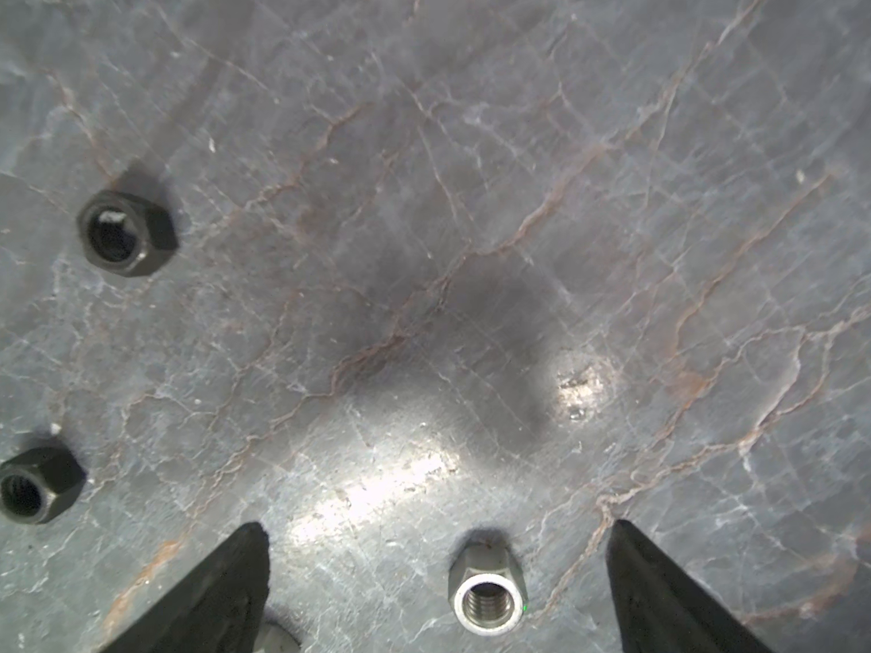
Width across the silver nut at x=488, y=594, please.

approximately 2.5 cm

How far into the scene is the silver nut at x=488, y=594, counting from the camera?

approximately 13.4 cm

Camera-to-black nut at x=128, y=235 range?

approximately 11.4 cm

